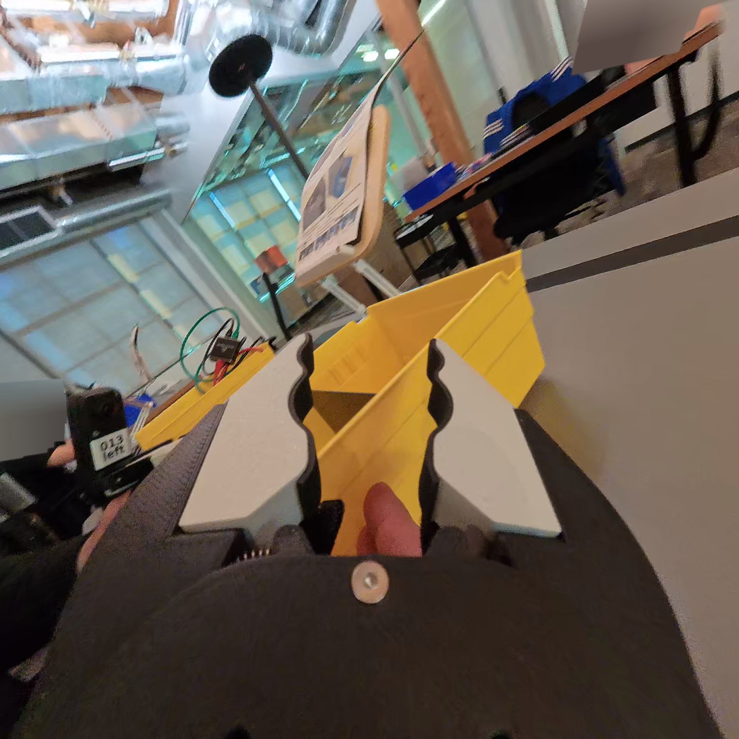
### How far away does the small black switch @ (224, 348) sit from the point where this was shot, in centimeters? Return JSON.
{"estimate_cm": 69.7}

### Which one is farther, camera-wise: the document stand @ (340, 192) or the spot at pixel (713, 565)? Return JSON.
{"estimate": "document stand @ (340, 192)"}

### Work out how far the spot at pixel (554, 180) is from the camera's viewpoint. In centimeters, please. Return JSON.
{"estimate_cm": 165.0}

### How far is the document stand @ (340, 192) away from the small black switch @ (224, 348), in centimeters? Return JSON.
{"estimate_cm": 40.9}

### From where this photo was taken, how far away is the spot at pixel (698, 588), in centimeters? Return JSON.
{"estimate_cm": 12.8}

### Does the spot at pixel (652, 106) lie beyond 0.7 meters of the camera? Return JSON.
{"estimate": true}

